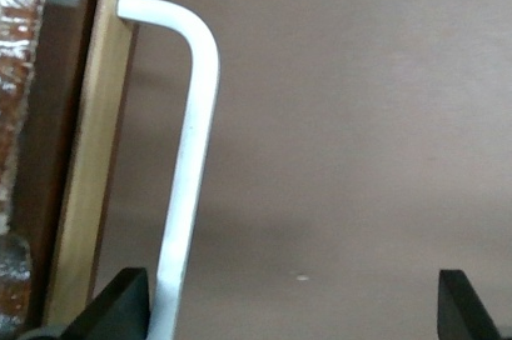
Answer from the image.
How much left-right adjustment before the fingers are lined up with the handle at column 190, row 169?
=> Something like 1.1 in left.
